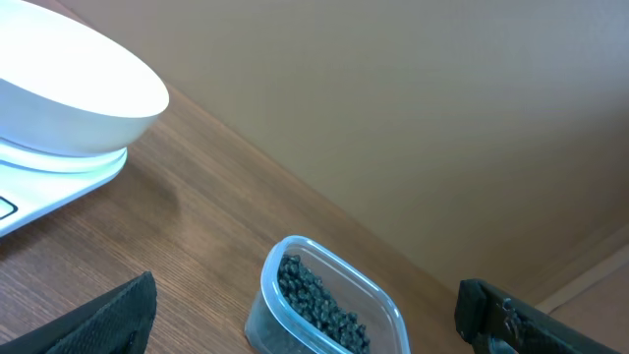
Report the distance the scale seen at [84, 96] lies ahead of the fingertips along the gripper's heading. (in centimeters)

approx. 26.8 cm

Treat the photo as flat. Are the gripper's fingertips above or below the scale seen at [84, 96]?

below

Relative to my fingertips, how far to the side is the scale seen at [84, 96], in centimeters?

left 24.4 cm

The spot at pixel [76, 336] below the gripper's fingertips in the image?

yes

